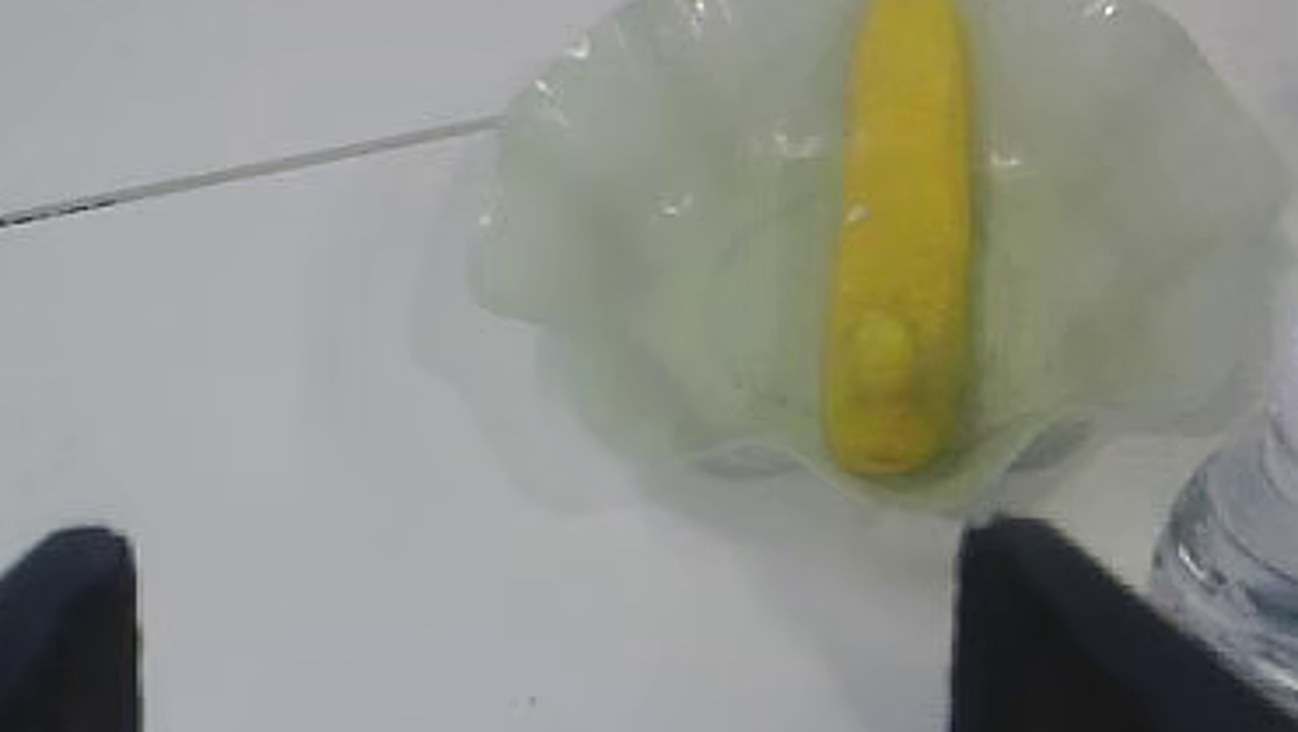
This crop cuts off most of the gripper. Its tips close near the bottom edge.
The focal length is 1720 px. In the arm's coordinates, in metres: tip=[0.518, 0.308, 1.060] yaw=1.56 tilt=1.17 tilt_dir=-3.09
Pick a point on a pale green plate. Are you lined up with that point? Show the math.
Pale green plate: at (666, 194)
Spot straight below the gripper: below the picture
Error right in the picture: about 0.006 m
Error up in the picture: about 0.327 m
Picture right, in the arm's axes = (cos(yaw), sin(yaw)) = (cos(1.56), sin(1.56)) = (0.011, 1.000)
Picture up, in the arm's axes = (-sin(yaw), cos(yaw)) = (-1.000, 0.011)
Move = error right * picture right + error up * picture up = 0.006 * (0.011, 1.000) + 0.327 * (-1.000, 0.011) = (-0.327, 0.010) m
Goal = tip + move = (0.518, 0.308) + (-0.327, 0.010) = (0.191, 0.318) m
Length of the move = sqrt((-0.327)^2 + 0.010^2) = 0.327 m
Lined up (within 0.02 m)? 0.327 >= 0.02, so no
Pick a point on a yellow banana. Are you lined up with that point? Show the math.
Yellow banana: at (900, 351)
Spot straight below the gripper: below the picture
Error right in the picture: about 0.057 m
Error up in the picture: about 0.194 m
Picture right, in the arm's axes = (cos(yaw), sin(yaw)) = (cos(1.56), sin(1.56)) = (0.011, 1.000)
Picture up, in the arm's axes = (-sin(yaw), cos(yaw)) = (-1.000, 0.011)
Move = error right * picture right + error up * picture up = 0.057 * (0.011, 1.000) + 0.194 * (-1.000, 0.011) = (-0.193, 0.059) m
Goal = tip + move = (0.518, 0.308) + (-0.193, 0.059) = (0.325, 0.367) m
Length of the move = sqrt((-0.193)^2 + 0.059^2) = 0.202 m
Lined up (within 0.02 m)? 0.202 >= 0.02, so no
